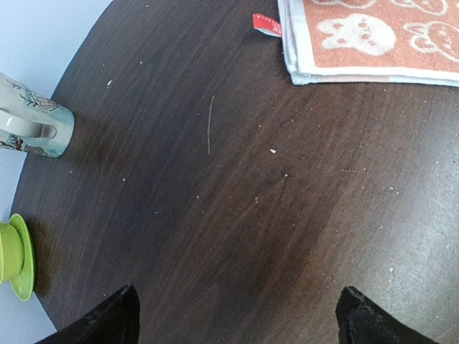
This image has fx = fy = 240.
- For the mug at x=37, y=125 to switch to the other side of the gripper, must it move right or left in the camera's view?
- right
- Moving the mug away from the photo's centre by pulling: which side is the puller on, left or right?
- left
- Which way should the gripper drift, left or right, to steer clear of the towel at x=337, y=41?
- left
